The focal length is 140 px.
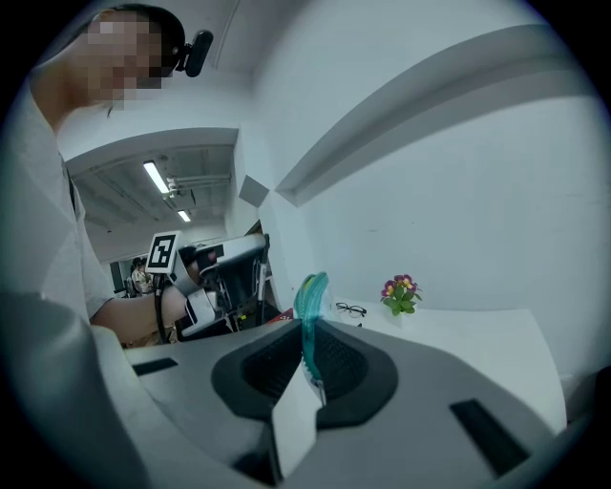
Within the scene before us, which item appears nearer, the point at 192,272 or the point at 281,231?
the point at 192,272

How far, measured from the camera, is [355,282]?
75.6cm

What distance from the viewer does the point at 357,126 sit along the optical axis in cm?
47.7

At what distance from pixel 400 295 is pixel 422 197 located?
0.35 meters

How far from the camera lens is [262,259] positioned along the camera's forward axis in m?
0.23

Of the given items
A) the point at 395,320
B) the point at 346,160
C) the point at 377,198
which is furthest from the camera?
the point at 346,160

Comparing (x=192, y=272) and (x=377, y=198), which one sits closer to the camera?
(x=192, y=272)

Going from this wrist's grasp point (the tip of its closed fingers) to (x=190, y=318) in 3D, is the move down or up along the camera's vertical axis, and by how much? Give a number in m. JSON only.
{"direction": "down", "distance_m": 0.048}

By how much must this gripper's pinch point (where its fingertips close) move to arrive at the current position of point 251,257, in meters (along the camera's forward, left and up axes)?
(0.124, 0.085, 0.037)

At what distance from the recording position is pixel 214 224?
5.27 meters

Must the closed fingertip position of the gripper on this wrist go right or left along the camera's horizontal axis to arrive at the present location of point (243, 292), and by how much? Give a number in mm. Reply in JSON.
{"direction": "left", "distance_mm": 100}

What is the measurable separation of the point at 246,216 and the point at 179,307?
2.12 meters

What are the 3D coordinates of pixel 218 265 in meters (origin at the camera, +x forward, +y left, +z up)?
(0.179, 0.122, -0.024)

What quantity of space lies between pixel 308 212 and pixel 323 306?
915 mm

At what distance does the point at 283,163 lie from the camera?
2.718ft

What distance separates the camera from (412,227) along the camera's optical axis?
1.535 feet

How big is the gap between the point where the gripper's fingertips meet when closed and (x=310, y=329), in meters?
0.01

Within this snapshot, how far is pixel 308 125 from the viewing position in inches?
22.48

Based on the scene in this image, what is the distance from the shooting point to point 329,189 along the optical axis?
77.5 cm

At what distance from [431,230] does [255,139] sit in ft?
4.18

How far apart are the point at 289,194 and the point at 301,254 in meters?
0.47

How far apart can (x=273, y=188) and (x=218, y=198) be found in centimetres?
430.4

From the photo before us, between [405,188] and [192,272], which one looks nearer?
[192,272]

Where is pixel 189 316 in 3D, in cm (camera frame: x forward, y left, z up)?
(16.1, 16.8, -9.8)

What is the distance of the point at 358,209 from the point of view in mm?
654

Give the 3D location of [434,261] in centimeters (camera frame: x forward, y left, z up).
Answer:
(41.7, -45.6, -4.8)

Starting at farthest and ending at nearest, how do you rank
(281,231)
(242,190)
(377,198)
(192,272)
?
(242,190) > (281,231) > (377,198) > (192,272)
